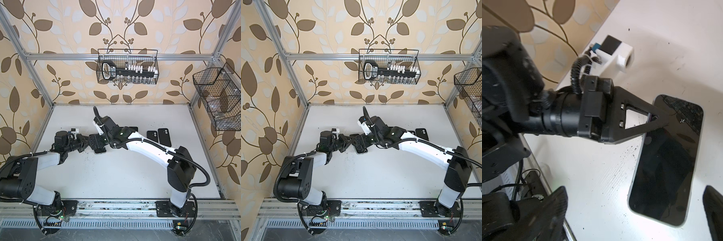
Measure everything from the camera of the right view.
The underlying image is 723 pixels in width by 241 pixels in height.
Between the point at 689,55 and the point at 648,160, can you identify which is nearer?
the point at 648,160

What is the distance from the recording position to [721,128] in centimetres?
20.7

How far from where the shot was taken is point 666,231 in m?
0.23

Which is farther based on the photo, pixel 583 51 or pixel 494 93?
pixel 583 51

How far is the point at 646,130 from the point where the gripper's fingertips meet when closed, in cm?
8.6

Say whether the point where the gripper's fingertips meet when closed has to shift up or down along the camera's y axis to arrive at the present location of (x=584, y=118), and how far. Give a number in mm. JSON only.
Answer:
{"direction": "up", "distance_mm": 51}

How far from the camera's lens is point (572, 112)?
176mm

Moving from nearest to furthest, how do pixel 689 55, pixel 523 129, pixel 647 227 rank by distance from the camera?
1. pixel 523 129
2. pixel 647 227
3. pixel 689 55

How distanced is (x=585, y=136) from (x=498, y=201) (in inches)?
11.46

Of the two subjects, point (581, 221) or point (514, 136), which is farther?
point (581, 221)

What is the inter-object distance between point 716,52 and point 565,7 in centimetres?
45.7

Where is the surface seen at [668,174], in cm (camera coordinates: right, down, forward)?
(8.3, 6.4, 15.6)

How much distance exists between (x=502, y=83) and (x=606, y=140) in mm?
108

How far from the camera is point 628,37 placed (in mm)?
388

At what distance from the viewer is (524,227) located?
0.07 meters

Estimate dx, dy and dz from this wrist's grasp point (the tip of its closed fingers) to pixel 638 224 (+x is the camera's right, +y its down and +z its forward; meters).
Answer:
(0.050, 0.142, 0.166)

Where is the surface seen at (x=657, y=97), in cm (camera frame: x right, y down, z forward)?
(8.0, -3.1, 18.4)

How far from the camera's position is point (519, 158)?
0.636ft

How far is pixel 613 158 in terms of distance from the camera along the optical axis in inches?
12.75

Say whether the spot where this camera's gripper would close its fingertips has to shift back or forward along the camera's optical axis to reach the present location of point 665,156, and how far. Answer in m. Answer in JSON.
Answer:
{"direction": "forward", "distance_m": 0.069}

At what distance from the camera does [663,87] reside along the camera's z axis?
291 mm

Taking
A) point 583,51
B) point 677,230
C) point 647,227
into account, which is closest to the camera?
point 677,230

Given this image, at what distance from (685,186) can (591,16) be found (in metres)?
0.58

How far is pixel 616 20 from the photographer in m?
0.43

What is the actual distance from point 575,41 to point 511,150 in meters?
0.46

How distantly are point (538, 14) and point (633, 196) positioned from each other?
0.51 m

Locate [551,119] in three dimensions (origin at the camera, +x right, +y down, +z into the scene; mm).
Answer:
(-58, -1, 182)
